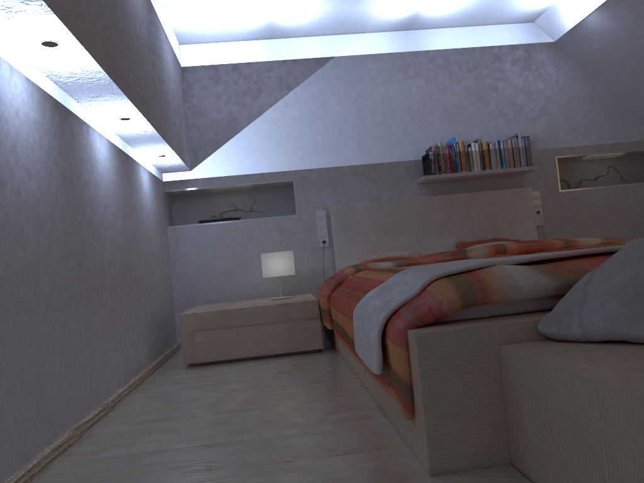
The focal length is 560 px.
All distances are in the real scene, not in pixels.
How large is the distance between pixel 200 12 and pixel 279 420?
301 centimetres

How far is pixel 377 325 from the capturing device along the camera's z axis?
1.64 metres

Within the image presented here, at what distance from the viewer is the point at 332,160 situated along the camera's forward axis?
14.7 ft

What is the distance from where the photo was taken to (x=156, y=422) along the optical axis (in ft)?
7.18

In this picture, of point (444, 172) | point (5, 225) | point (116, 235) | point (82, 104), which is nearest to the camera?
point (5, 225)

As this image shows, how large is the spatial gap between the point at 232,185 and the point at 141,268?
1267 mm

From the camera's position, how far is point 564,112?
467cm

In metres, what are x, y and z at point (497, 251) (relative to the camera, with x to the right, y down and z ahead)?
(1.07, 0.06, 3.40)

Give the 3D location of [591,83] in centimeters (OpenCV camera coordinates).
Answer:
(227, -133, 471)

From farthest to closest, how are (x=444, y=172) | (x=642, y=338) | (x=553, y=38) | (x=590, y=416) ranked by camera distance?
(x=553, y=38), (x=444, y=172), (x=642, y=338), (x=590, y=416)

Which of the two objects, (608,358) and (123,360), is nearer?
(608,358)

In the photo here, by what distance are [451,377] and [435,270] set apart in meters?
0.43

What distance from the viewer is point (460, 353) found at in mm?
1424

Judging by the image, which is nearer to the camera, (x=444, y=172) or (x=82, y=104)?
(x=82, y=104)

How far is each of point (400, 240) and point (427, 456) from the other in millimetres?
3067

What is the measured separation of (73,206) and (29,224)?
1.45 ft

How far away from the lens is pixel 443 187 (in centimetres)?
456

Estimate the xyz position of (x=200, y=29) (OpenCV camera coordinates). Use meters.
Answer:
(-0.91, -1.59, 4.18)

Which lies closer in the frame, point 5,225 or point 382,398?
point 5,225

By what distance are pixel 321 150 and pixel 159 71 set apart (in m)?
1.51

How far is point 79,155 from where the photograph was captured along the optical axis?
2.44m

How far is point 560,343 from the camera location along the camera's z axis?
1366mm

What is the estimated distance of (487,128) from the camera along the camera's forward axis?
181 inches
